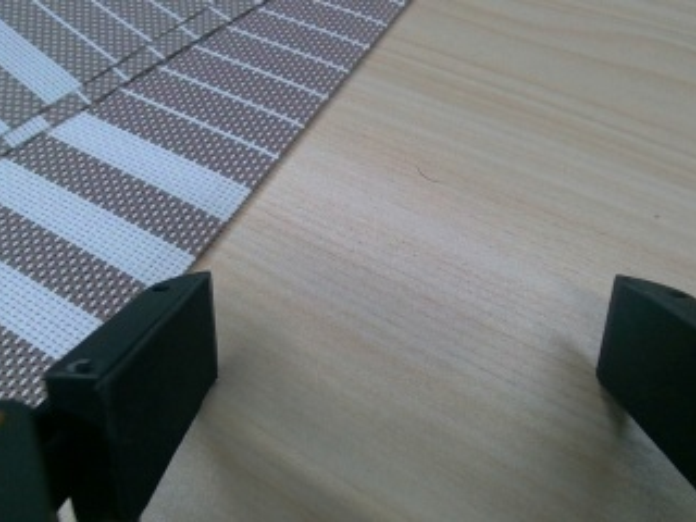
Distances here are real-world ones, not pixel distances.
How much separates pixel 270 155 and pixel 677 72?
0.425 ft

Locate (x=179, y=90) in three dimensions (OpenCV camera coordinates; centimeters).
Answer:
(-5.0, -5.1, 14.1)

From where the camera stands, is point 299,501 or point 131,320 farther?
point 299,501

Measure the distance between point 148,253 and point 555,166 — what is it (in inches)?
4.30

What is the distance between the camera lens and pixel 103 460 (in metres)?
0.059

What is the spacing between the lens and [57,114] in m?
0.137

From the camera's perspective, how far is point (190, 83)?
14.2 centimetres

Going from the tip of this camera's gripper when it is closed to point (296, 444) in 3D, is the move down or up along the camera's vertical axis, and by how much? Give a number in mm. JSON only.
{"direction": "down", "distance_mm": 31}

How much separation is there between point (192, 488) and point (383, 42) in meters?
0.136

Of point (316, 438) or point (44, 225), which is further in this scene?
point (44, 225)

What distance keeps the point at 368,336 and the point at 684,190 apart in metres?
0.095

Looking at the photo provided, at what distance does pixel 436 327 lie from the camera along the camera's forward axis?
0.354 feet

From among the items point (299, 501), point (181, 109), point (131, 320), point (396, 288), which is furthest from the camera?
point (181, 109)

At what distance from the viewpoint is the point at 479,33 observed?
0.154 metres

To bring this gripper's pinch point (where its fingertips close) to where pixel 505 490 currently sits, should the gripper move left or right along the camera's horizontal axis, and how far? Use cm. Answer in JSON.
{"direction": "right", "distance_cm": 1.9}

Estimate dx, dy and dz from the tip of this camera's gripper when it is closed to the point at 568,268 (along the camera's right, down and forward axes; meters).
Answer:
(0.042, -0.005, 0.002)

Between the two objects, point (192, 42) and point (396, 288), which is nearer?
point (396, 288)

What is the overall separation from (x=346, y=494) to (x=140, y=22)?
0.154 m

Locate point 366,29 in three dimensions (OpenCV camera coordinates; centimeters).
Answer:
(0.6, -7.6, 15.3)

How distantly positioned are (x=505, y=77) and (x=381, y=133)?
46 millimetres

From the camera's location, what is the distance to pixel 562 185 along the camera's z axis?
126 mm

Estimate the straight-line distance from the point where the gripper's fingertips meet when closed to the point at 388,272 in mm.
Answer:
5

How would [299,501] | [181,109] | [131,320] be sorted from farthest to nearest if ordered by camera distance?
[181,109], [299,501], [131,320]

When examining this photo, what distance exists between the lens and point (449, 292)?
112 millimetres

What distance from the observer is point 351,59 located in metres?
0.147

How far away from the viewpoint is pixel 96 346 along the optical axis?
6.2cm

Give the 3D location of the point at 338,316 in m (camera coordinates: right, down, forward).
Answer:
(-0.002, 0.013, 0.110)
